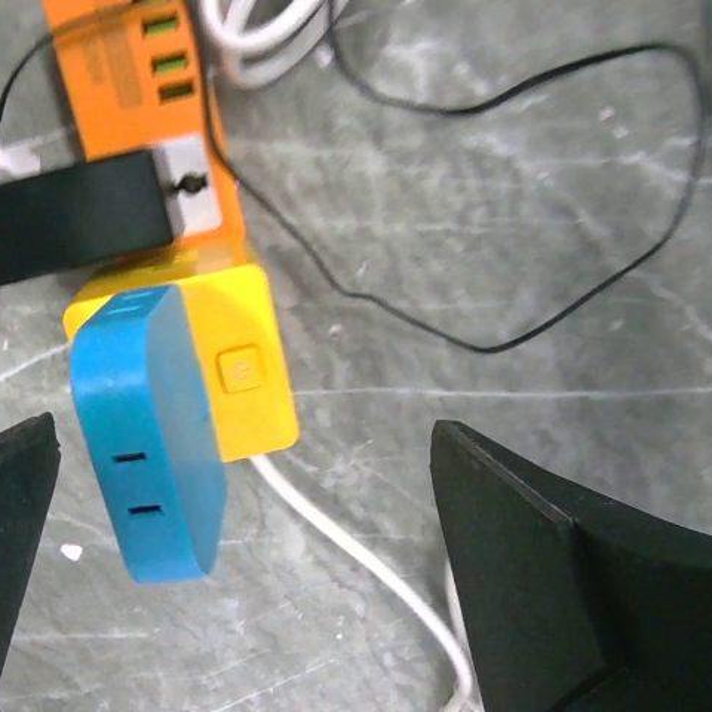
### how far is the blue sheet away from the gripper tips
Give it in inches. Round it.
not visible

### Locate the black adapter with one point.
<45, 223>

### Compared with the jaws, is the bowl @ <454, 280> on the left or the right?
not in the image

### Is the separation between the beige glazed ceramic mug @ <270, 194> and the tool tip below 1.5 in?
not in view

